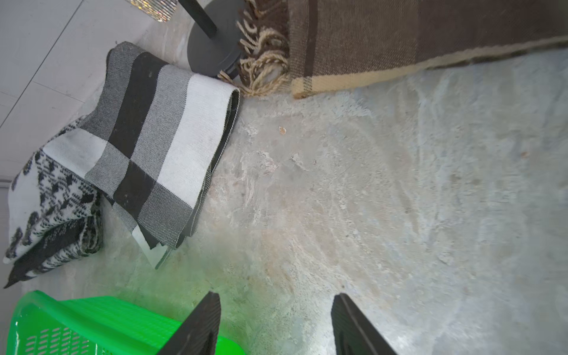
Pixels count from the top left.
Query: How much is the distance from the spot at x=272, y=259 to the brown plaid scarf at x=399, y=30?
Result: About 24 centimeters apart.
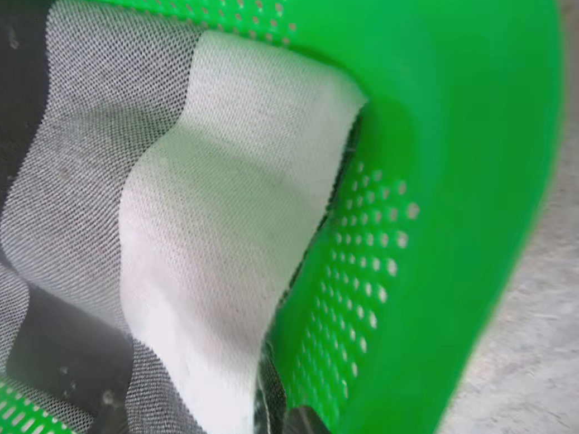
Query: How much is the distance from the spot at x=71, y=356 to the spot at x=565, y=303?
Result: About 23 centimeters apart.
